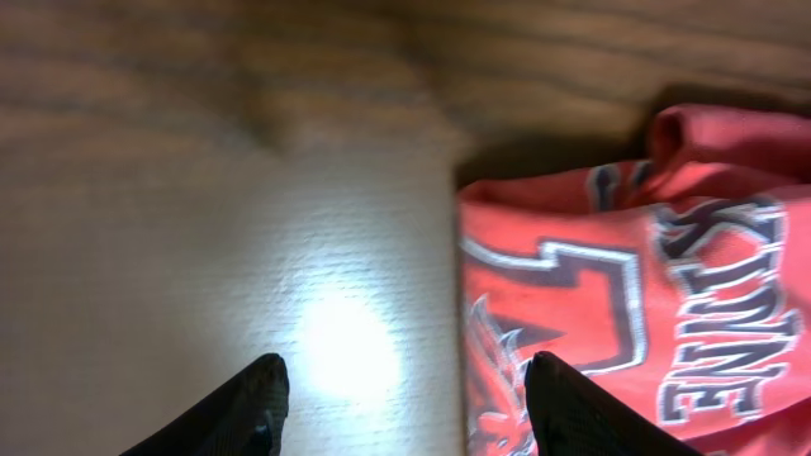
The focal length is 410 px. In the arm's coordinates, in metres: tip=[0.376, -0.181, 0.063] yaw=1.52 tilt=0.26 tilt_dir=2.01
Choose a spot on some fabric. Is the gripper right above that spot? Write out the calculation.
Fabric: at (635, 270)
Where the gripper would land: (364, 254)
Offset right in the image ≈ 0.085 m
Offset up in the image ≈ 0.005 m (as if seen from straight overhead; perspective puts the point's pixel below the landing spot)
Image right, in the arm's axes = (cos(yaw), sin(yaw)) = (cos(1.52), sin(1.52)) = (0.051, 0.999)
Image up, in the arm's axes = (-sin(yaw), cos(yaw)) = (-0.999, 0.051)
Move = offset right × image right + offset up × image up = 0.085 × (0.051, 0.999) + 0.005 × (-0.999, 0.051) = (-0.001, 0.085) m
Target = tip + move = (0.376, -0.181) + (-0.001, 0.085) = (0.375, -0.096) m
Length of the move = √((-0.001)² + 0.085²) = 0.085 m
Lined up (within 0.02 m)? 0.085 ≥ 0.02, so no
